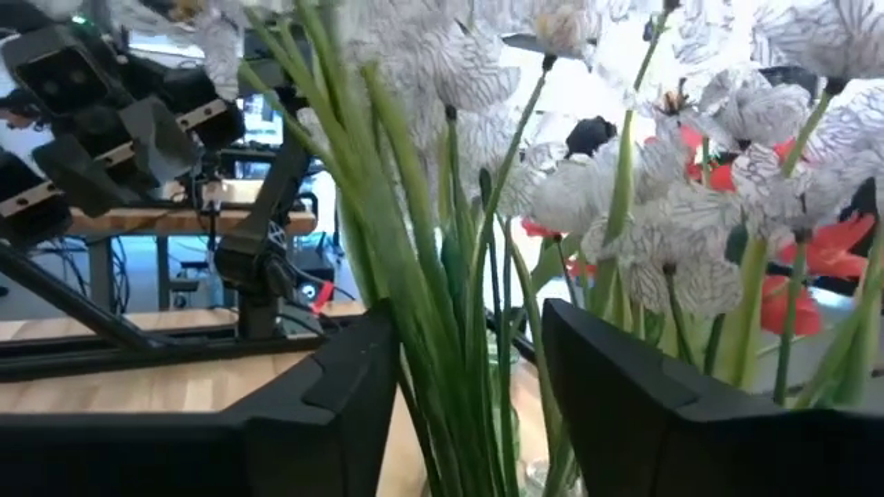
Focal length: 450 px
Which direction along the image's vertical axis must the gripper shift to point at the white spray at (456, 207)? up
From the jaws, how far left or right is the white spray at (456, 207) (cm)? 0.7 to the left
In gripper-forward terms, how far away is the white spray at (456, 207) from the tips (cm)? 0.7
